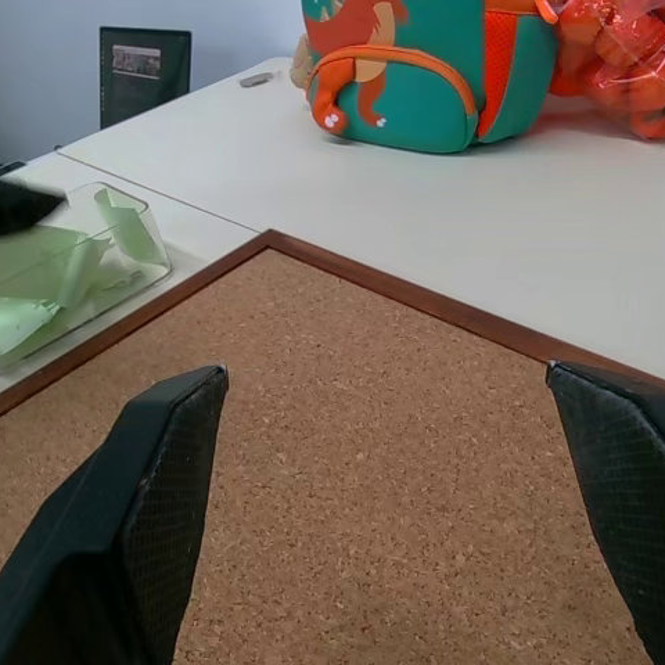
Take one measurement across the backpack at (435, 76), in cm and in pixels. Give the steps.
Real size ≈ 21.6 cm
Opposite edges: (311, 76), (552, 76)
Size in the image = 552 − 311 = 241 px
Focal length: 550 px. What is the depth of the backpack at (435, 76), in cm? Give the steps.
Distance = focal length × real size ÷ size in the image = 550 × 21.6 ÷ 241 = 49.3 cm
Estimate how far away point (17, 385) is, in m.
0.312
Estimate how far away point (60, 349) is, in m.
0.337
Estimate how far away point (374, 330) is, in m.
0.300
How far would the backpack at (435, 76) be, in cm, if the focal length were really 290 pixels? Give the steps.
Distance = focal length × real size ÷ size in the image = 290 × 21.6 ÷ 241 = 26.0 cm
